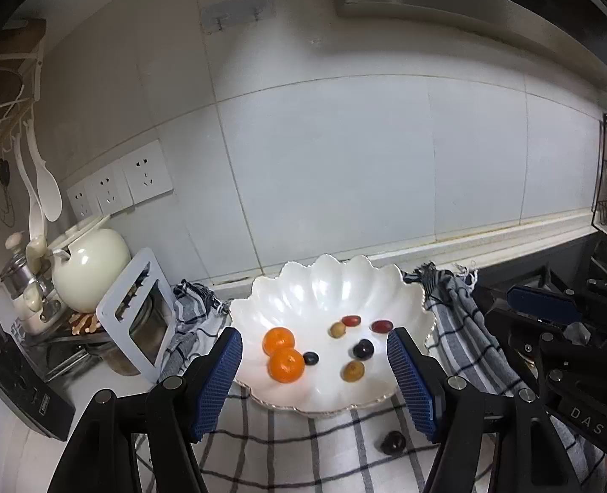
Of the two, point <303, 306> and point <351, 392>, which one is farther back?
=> point <303, 306>
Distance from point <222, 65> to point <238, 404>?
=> 482 mm
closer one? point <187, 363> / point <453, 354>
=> point <453, 354>
